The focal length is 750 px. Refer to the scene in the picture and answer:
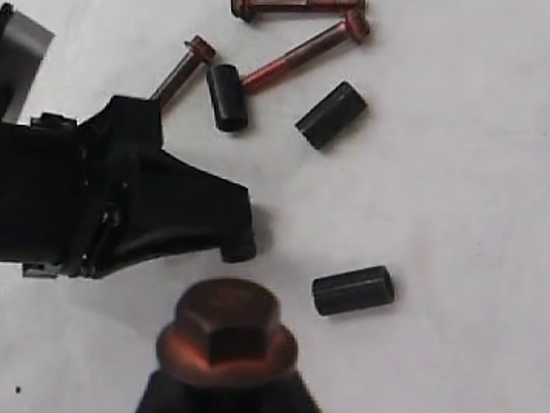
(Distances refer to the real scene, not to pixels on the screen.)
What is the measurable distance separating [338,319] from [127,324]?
11.6 centimetres

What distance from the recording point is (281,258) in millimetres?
379

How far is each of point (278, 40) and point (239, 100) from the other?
0.136ft

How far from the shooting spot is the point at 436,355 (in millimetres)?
340

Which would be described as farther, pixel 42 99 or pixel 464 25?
pixel 42 99

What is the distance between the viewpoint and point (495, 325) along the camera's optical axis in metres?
0.334

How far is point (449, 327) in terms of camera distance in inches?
13.41

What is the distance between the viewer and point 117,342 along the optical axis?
0.402 meters

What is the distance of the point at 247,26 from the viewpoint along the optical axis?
42.1 cm

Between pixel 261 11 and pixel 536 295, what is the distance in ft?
0.666

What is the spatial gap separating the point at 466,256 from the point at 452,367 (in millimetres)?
49

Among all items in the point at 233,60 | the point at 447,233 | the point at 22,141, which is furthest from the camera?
the point at 233,60

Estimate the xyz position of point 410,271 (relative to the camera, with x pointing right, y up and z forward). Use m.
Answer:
(0.061, -0.030, 0.353)

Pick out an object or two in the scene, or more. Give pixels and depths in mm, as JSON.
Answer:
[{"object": "bolt", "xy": [227, 330], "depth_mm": 91}]

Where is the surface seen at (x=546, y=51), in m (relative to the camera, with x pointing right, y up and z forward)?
(0.122, 0.070, 0.356)

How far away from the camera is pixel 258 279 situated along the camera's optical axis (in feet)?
1.249

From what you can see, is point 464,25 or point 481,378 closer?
point 481,378

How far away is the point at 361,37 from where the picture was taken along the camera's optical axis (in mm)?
385
